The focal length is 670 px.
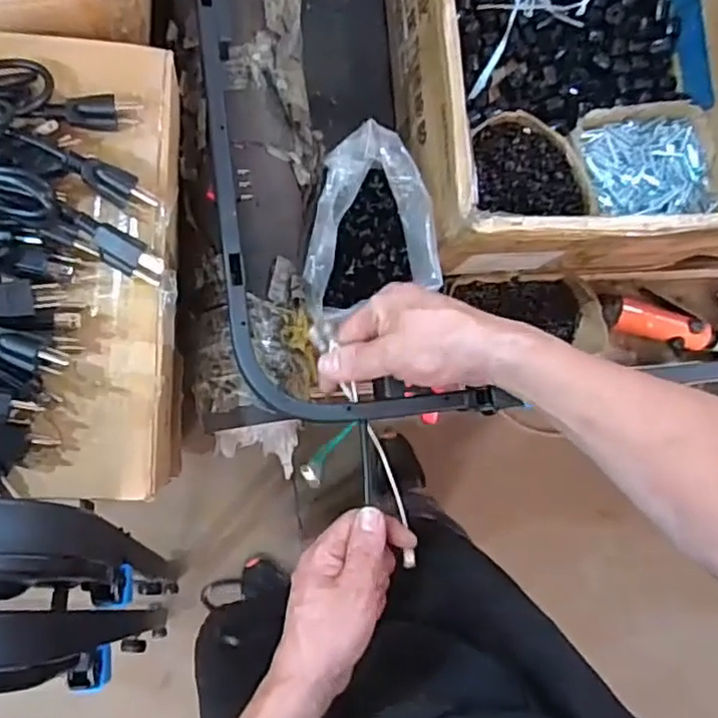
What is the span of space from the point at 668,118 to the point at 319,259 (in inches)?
18.21

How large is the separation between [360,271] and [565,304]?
254 mm

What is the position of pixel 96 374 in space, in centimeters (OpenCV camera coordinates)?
(-18.9, 1.1, 46.4)

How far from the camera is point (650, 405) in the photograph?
41.5cm

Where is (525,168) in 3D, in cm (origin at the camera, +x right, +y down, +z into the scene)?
(17.9, -20.9, 76.0)

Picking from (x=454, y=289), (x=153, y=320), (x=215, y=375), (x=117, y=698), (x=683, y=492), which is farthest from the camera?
(x=117, y=698)

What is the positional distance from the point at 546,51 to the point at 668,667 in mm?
1260

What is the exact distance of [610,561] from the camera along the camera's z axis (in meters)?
1.576

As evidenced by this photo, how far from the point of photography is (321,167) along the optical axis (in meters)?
0.645

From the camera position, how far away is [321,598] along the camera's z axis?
0.492m

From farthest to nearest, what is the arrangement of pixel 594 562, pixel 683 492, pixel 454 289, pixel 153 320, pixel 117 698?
pixel 594 562 → pixel 117 698 → pixel 454 289 → pixel 153 320 → pixel 683 492

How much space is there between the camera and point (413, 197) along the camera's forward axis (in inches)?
25.71

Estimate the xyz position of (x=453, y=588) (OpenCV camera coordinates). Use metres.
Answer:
(0.101, 0.256, 0.761)

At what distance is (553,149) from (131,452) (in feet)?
1.846

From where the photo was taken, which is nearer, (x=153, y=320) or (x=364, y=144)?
(x=153, y=320)

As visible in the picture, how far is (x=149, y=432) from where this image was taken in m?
0.462

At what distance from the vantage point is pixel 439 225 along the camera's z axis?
26.28 inches

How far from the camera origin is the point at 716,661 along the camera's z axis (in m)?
1.361

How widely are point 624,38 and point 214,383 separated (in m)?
0.656

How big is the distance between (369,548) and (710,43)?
684 mm

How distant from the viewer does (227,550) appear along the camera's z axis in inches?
52.30

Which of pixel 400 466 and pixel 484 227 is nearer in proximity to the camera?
pixel 484 227

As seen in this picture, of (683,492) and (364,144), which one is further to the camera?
(364,144)
